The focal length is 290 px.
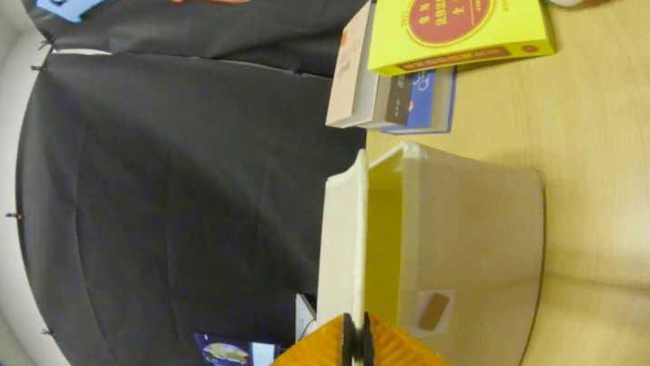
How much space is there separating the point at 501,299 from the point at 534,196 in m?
0.113

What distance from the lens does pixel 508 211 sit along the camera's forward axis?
20.4 cm

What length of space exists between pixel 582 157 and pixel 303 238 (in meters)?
0.936

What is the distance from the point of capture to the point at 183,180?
945 millimetres

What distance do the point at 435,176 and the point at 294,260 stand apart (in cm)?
93.8

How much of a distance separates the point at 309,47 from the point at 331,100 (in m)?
0.335

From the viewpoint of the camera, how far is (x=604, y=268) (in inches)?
5.90

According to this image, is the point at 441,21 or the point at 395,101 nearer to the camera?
the point at 441,21

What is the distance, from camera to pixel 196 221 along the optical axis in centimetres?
96.8

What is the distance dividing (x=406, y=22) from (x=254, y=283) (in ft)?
3.425

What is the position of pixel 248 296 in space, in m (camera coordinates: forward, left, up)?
(1.028, 0.305, -0.493)

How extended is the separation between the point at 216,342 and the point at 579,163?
1179mm

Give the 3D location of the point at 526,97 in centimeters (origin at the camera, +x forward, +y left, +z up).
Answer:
(26.2, -22.4, 11.4)

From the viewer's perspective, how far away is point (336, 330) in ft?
0.394

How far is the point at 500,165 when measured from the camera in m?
0.212

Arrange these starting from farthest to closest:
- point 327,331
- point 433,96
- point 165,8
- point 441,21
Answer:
point 165,8, point 433,96, point 441,21, point 327,331

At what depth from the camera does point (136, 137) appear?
2.941 feet

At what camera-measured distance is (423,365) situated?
0.276 feet

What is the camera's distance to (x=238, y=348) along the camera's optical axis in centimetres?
88.0

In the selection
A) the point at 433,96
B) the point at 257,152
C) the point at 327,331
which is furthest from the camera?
the point at 257,152

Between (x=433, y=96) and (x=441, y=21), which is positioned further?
(x=433, y=96)

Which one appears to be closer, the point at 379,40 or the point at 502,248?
the point at 502,248

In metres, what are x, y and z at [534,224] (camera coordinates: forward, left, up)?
(0.214, -0.188, -0.043)
